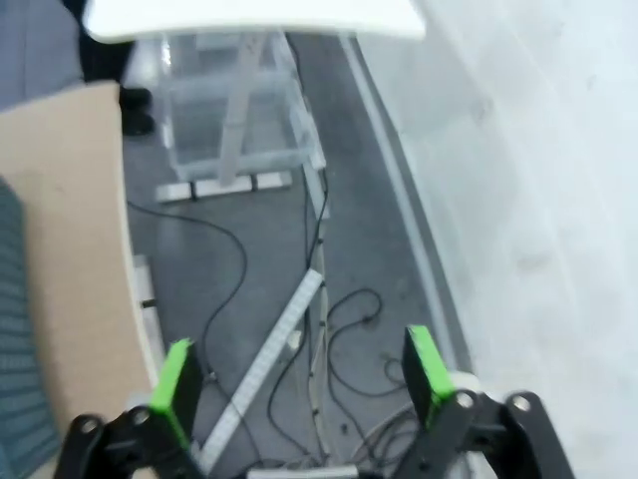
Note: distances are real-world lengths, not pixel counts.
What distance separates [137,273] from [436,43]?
133.6 centimetres

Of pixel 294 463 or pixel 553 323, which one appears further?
pixel 294 463

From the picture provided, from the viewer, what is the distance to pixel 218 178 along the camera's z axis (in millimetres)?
1170

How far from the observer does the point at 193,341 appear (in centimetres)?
110.8

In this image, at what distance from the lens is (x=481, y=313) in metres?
1.227

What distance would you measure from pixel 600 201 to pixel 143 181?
1.453 metres

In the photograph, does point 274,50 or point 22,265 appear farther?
point 274,50

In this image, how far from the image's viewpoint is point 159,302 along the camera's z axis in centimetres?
111.1

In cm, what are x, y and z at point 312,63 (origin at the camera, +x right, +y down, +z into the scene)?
(-3.3, -88.5, 156.5)

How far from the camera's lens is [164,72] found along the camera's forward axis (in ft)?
4.069

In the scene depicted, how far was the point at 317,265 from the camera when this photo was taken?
1.305m

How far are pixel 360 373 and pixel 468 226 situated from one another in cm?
65.8

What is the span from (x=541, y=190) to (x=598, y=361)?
53.1 centimetres

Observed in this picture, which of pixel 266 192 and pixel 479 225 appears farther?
pixel 266 192

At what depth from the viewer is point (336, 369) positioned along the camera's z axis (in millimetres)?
1228

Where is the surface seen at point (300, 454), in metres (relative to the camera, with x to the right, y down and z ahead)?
(-0.065, 0.705, 1.110)

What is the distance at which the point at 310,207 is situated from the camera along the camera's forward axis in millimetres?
1357

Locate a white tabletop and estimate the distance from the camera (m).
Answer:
(250, 15), 0.463 m
